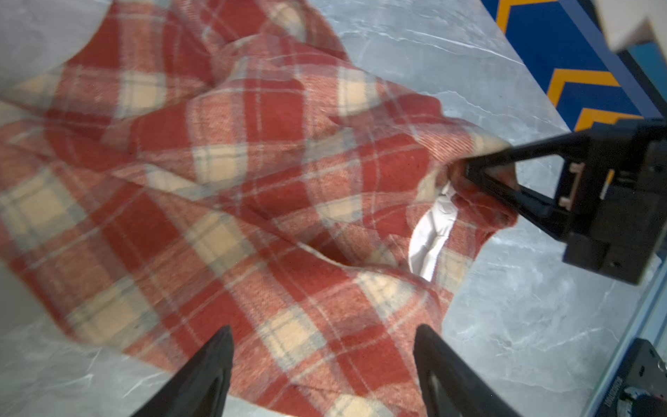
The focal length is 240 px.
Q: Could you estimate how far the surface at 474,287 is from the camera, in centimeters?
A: about 28.8 cm
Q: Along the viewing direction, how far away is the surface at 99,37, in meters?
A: about 0.212 m
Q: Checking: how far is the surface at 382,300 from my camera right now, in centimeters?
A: about 18.7 cm
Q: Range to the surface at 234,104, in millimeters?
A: about 191 mm
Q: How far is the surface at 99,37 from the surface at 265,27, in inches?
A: about 6.1 in
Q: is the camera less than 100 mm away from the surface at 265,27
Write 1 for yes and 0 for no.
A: 0
